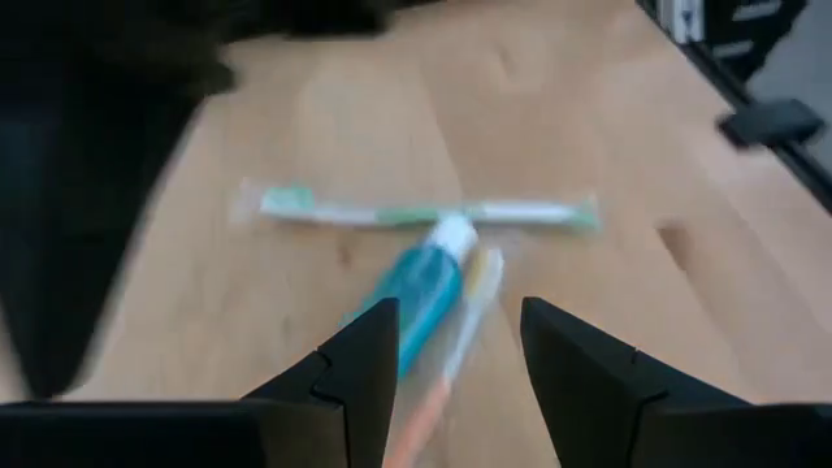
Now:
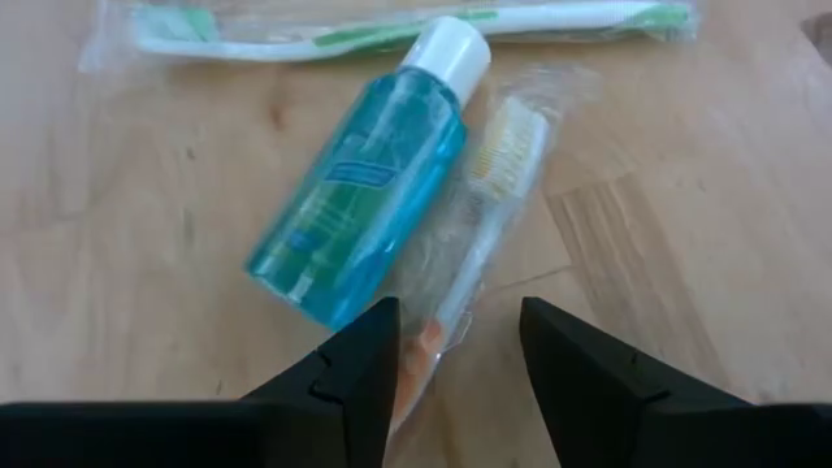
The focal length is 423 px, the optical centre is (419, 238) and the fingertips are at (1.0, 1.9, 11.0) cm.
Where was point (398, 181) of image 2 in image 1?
[423, 308]
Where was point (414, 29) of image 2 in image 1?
[435, 216]
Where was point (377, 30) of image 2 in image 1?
[411, 214]
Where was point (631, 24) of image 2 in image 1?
[563, 224]
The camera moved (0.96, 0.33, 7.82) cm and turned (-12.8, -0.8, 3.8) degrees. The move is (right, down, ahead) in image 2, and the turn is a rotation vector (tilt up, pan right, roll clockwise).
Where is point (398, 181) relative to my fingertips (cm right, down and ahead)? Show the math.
Match in image 1: (423, 308)
Lens distortion: small
Corrected for the turn = (423, 308) rotated by (12.8, 0.8, -3.8) degrees = (430, 212)
Disparity in x = 430 - 398 = 32 px
Pixels from centre = 430 - 419 = 11 px
Depth = (focal length · move right - pixels from centre · move ahead) / disparity = (423 · 0.96 - 11 · 7.82) / 32 = (406.08 - 86.02) / 32 = 320.06 / 32 = 10.0 cm
Right of the camera = (x - centre x) · depth / focal length = (398 - 419) · 10.0 / 423 = -0.5 cm
Down from the camera = (y - centre y) · depth / focal length = (181 - 238) · 10.0 / 423 = -1.3 cm
From the fingertips = (right, down, depth) - fingertips = (-0.5, -1.3, 10.0) - (1.0, 1.9, 11.0) = (-1.5, -3.2, -1.0) cm
Between the fingers? no
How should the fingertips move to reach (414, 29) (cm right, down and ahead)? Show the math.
Match in image 1: (435, 216)
Lens distortion: small
Corrected for the turn = (435, 216) rotated by (12.8, 0.8, -3.8) degrees = (437, 117)
Disparity in y = 117 - 29 = 88 px
Pixels from centre = 117 - 238 = -121 px
Depth = (focal length · move down - pixels from centre · move ahead) / disparity = (423 · 0.33 - (-121) · 7.82) / 88 = (139.59 - (-946.22)) / 88 = 1085.81 / 88 = 12.3 cm
Right of the camera = (x - centre x) · depth / focal length = (414 - 419) · 12.3 / 423 = -0.1 cm
Down from the camera = (y - centre y) · depth / focal length = (29 - 238) · 12.3 / 423 = -6.1 cm
From the fingertips = (right, down, depth) - fingertips = (-0.1, -6.1, 12.3) - (1.0, 1.9, 11.0) = (-1.1, -8.0, 1.3) cm
Between the fingers? no
